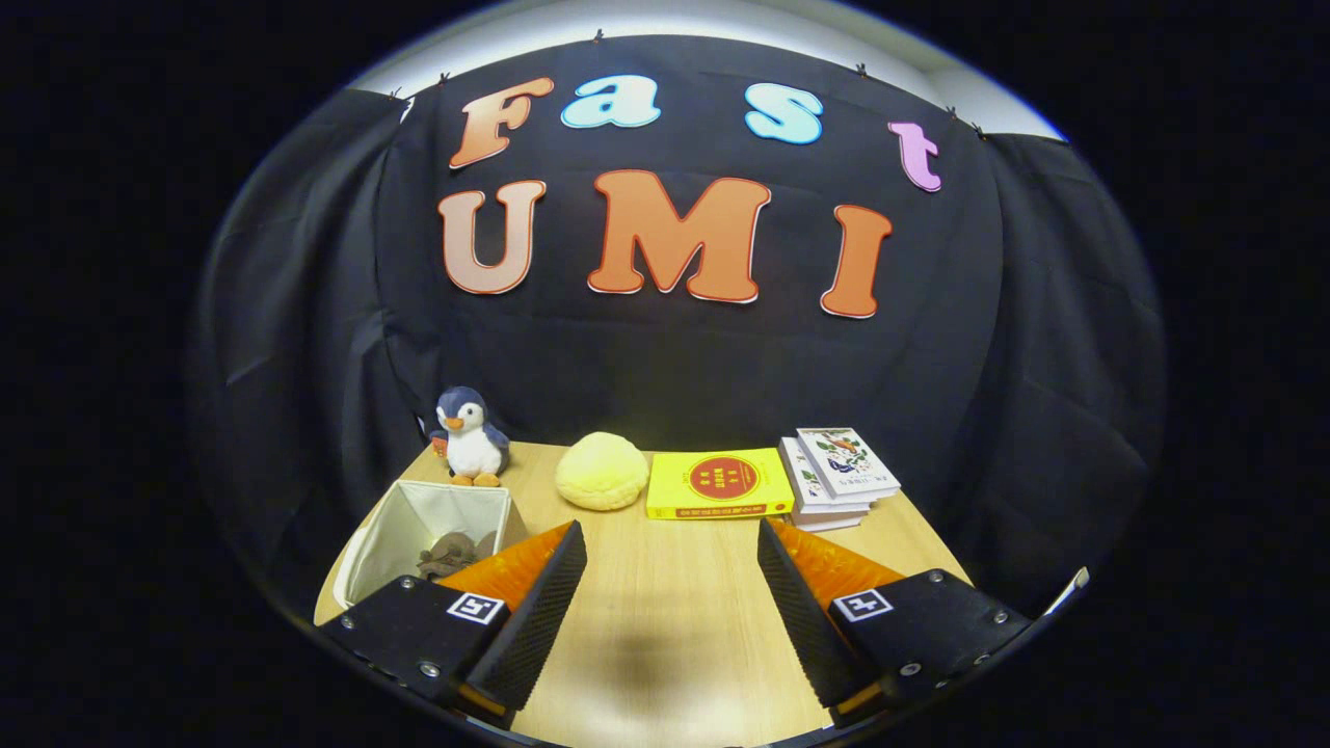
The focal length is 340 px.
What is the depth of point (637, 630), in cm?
34.4
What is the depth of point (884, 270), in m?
0.665
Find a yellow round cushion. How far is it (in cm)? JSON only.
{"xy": [602, 471], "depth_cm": 54.9}
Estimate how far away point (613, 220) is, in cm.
63.3
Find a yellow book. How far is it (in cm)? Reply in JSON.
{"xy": [720, 484], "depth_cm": 60.7}
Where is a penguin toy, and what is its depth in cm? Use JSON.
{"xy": [471, 435], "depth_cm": 57.2}
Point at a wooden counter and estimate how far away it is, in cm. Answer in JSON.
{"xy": [666, 612], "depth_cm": 38.0}
